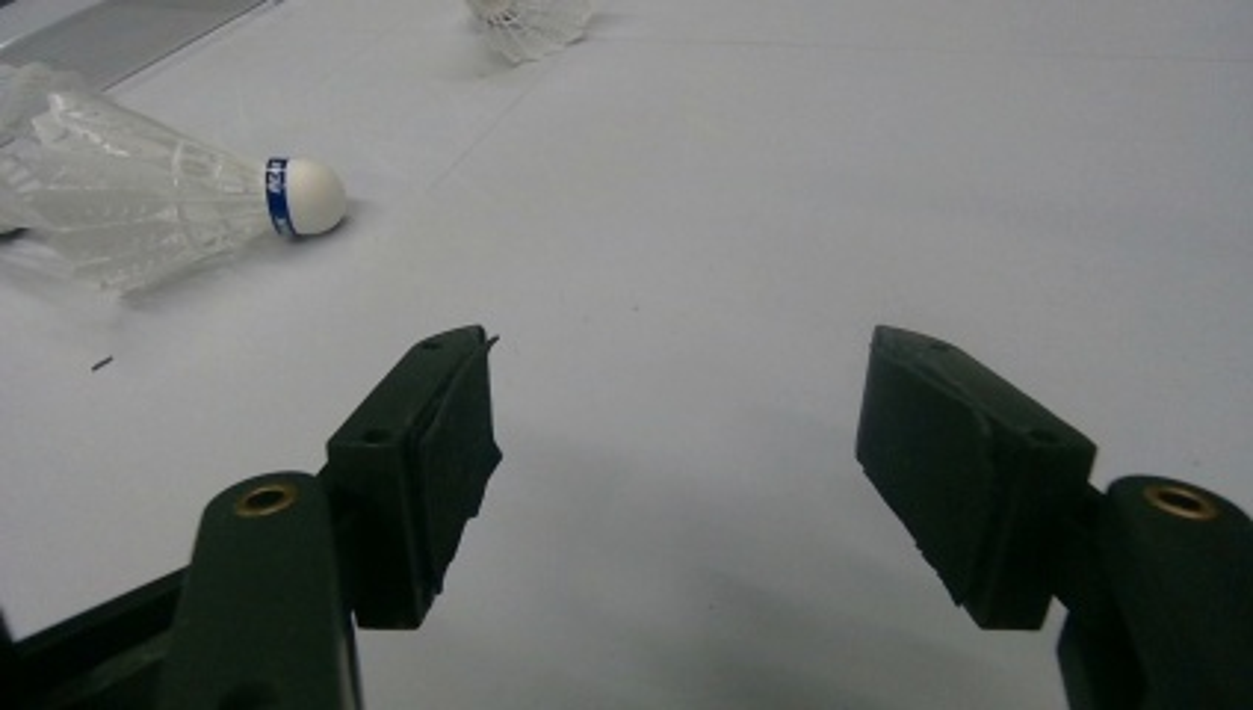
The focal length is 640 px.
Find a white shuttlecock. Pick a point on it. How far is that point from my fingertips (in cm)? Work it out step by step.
Where the fingertips would meet: pixel (675, 404), depth ≈ 11.2 cm
White shuttlecock: pixel (146, 202), depth ≈ 19.4 cm
Ahead = object depth − fingertip depth = 19.4 − 11.2 = 8.2 cm
Right of the fingertips ≈ -15.5 cm
Down from the fingertips ≈ -5.5 cm
Total distance = √(ahead² + right² + down²) = √(8.2² + (-15.5)² + (-5.5)²) = 18.4 cm
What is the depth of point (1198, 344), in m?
0.150
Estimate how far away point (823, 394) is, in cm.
15.4
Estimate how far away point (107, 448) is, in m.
0.171
